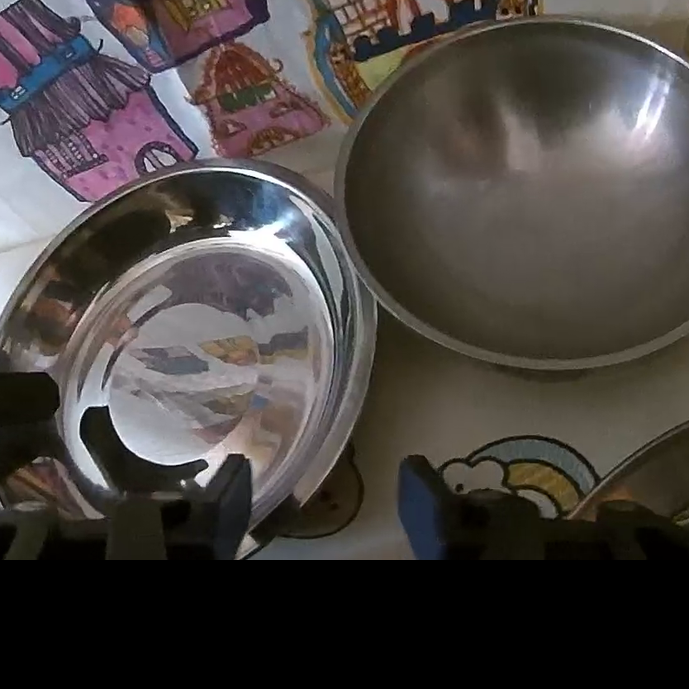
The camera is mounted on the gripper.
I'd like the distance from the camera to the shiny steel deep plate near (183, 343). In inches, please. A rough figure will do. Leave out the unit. 8
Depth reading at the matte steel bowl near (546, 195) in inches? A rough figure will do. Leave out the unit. 7
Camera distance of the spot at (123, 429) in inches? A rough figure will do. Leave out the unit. 8
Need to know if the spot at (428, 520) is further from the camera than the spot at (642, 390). No
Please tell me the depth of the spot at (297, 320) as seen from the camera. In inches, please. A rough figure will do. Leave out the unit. 8
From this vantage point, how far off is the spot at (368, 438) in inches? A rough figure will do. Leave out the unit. 8
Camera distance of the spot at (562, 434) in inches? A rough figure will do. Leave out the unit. 7
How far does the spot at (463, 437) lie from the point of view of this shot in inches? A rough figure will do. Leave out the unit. 7
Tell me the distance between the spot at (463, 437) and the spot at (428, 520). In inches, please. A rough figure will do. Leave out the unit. 4
